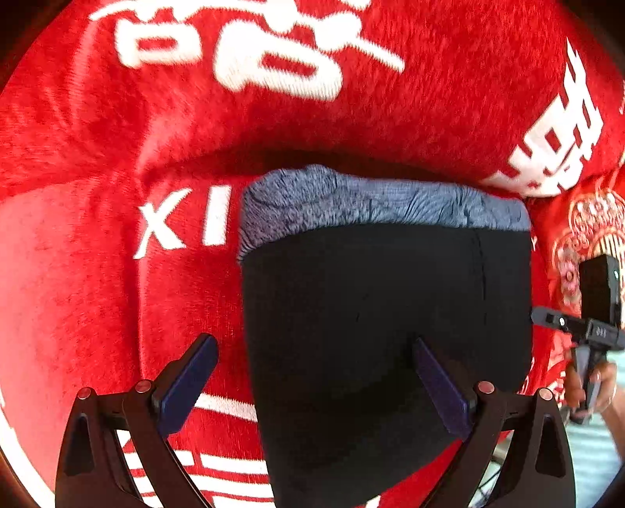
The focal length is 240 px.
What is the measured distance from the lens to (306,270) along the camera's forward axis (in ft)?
0.39

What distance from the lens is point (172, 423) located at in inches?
2.42

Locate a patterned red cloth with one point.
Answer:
[577, 234]

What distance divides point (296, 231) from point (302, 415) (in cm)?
9.4

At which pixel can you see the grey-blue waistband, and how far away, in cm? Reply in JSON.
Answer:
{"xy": [375, 203], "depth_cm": 13.0}

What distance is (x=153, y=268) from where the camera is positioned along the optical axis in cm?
16.4

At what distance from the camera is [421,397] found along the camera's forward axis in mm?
109

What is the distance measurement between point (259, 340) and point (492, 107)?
238mm

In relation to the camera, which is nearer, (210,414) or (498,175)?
(210,414)

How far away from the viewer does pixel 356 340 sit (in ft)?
0.37

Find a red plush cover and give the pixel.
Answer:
(97, 274)

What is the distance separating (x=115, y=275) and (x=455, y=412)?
0.779 feet

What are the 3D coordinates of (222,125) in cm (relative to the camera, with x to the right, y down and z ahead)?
(-5.6, -8.6, 12.3)

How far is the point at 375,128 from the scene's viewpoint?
0.450ft

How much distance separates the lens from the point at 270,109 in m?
0.12

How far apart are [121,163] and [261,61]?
14.9 cm

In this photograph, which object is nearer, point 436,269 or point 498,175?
point 436,269

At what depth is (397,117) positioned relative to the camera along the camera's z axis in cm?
12.9

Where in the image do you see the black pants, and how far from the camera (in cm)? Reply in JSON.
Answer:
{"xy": [383, 312], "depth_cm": 11.7}

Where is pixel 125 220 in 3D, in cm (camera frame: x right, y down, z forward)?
(-16.5, -3.9, 16.1)

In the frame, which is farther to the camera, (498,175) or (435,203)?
(498,175)
